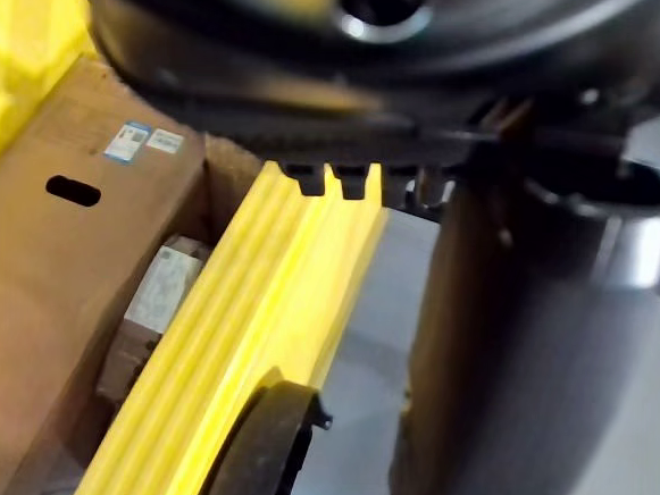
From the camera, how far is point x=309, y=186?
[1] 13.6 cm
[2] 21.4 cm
1
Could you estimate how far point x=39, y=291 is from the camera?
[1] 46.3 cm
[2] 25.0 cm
1
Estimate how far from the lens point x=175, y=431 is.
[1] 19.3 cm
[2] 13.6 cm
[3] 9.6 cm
1
